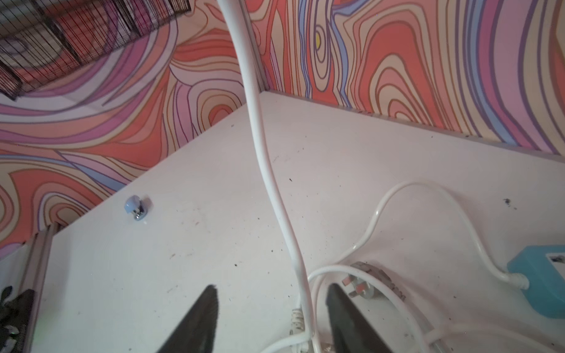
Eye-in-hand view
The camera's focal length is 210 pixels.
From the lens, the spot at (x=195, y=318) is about 7.1 centimetres away.
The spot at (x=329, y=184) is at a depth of 36.5 centimetres.
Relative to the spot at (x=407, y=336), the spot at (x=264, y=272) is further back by 7.7 centimetres.
